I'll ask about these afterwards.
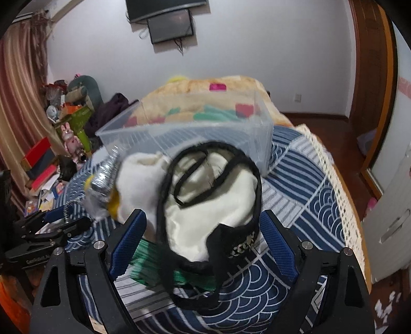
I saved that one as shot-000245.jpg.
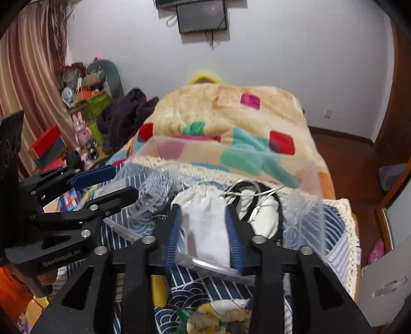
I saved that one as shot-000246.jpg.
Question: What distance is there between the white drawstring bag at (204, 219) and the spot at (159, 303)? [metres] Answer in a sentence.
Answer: I get 0.107 m.

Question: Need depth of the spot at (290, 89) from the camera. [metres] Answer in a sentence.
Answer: It's about 1.209 m away.

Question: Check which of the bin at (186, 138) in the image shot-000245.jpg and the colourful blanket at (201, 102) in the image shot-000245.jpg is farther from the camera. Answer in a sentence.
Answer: The colourful blanket is deeper.

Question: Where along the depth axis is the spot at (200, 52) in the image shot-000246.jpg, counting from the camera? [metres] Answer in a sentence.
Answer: I'd estimate 1.138 m.

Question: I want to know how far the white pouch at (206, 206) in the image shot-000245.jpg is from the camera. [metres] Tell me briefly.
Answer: 0.128 m.

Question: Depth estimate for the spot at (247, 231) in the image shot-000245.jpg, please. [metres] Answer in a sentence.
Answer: That's 0.103 m.

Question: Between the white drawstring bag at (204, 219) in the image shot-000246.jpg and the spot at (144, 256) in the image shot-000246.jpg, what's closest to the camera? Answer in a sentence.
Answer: It looks like the spot at (144, 256) in the image shot-000246.jpg is nearer.

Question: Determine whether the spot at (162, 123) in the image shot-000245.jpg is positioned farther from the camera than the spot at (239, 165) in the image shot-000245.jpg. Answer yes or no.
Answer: Yes

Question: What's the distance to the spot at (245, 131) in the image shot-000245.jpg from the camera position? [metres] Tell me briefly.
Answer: 0.168 m, roughly.

